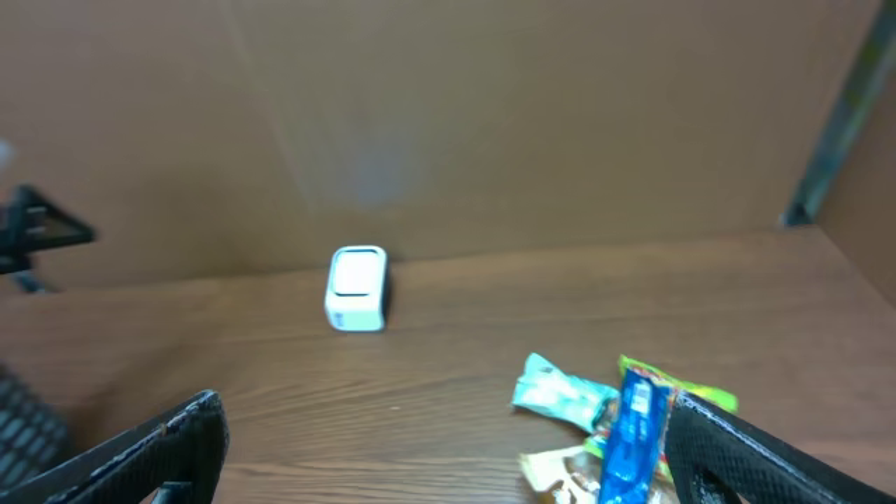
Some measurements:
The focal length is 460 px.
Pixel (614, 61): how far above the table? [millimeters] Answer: 329
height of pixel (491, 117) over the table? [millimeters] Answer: 269
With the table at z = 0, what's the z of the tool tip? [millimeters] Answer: 488
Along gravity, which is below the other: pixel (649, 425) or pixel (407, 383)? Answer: pixel (407, 383)
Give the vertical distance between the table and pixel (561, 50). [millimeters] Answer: 352
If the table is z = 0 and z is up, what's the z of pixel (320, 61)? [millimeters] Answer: 383
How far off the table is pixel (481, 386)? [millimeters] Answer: 0
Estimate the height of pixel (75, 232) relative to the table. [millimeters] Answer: 344
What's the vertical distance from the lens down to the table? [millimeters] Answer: 577
